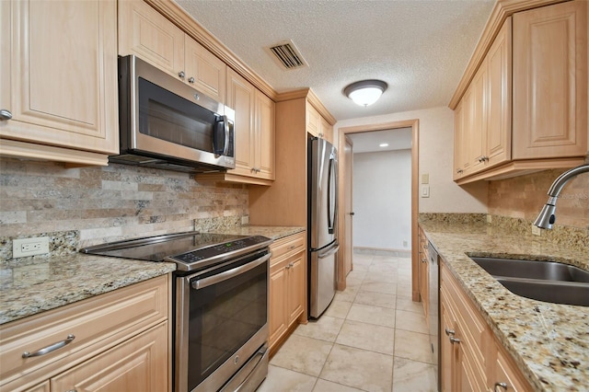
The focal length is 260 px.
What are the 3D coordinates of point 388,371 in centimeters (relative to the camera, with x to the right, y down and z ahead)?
(63, 118, 172)

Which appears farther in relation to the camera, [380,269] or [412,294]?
[380,269]

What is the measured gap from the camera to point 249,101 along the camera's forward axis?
213cm

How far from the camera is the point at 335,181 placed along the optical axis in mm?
2906

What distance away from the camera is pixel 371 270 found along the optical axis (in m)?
4.15

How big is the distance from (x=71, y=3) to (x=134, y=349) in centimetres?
131

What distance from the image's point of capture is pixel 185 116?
1.42m

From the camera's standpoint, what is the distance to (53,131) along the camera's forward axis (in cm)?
93

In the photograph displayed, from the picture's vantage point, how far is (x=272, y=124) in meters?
2.51

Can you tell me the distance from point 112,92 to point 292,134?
5.15ft

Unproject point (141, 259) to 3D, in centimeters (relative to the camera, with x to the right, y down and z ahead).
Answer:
(-66, 27, 110)

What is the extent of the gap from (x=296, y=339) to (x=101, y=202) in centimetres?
174

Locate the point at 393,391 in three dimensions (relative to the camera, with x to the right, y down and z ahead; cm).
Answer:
(59, 118, 154)

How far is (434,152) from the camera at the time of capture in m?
2.90

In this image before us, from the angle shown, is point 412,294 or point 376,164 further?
point 376,164

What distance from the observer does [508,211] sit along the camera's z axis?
7.16 ft

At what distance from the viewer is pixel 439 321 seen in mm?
1468

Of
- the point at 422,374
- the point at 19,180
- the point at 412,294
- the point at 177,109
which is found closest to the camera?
the point at 19,180

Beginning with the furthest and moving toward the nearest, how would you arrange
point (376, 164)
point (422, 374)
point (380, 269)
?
1. point (376, 164)
2. point (380, 269)
3. point (422, 374)

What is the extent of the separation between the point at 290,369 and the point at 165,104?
5.98 ft

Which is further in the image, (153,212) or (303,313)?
(303,313)

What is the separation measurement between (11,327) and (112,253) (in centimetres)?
62

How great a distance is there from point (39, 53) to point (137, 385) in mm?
1214
